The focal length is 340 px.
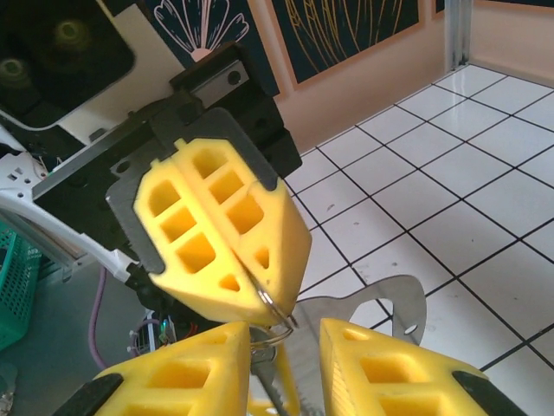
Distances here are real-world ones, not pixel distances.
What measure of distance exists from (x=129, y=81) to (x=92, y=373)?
0.553m

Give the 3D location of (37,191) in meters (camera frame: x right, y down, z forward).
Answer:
(-0.088, -0.007, 0.124)

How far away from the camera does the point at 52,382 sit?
0.537m

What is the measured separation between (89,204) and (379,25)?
2.518ft

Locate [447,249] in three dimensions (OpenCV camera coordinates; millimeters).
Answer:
(236, 52, 471)

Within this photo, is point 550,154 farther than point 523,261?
Yes

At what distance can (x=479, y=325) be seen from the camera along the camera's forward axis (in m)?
0.391

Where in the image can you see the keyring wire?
(281, 316)

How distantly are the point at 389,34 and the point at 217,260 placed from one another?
802mm

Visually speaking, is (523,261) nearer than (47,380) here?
Yes

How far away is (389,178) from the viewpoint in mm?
602

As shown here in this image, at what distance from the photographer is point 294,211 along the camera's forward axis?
112 millimetres

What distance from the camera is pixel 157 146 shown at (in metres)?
0.122

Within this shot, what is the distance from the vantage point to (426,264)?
1.527 ft

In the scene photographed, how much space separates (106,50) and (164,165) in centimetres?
3.7

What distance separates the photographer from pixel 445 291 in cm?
43.2

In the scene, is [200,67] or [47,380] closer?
[200,67]

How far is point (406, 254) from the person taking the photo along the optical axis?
1.599ft
